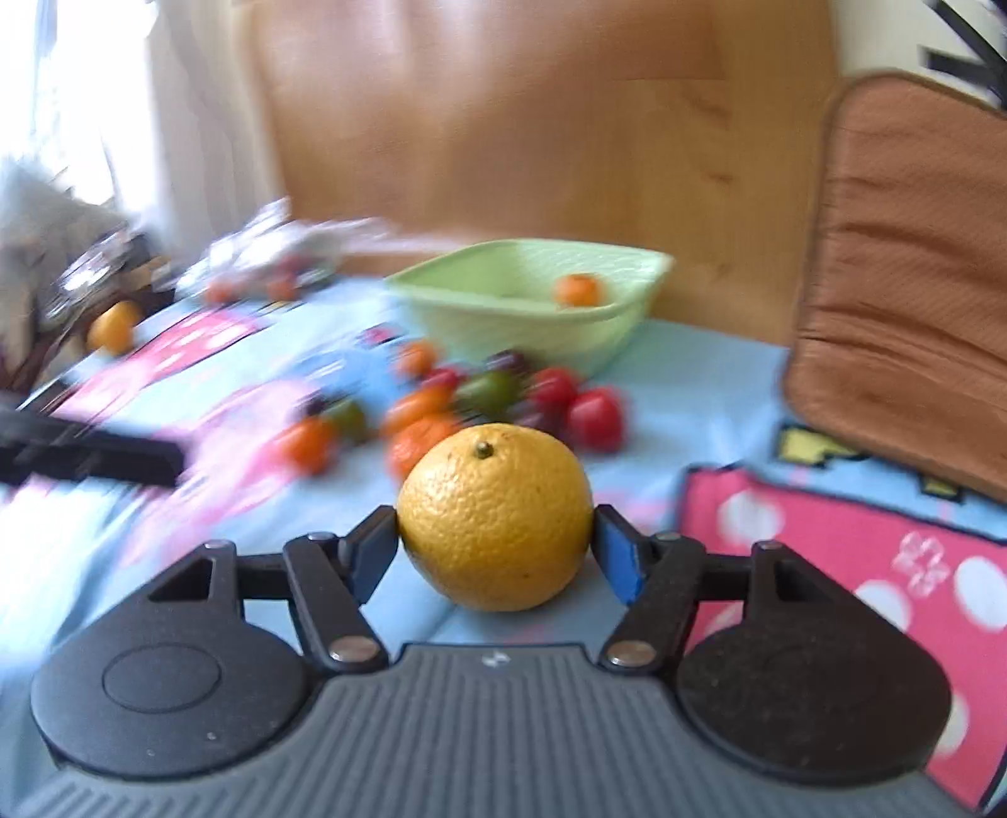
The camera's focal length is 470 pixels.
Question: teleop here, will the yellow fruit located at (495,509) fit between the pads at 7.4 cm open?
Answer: Yes.

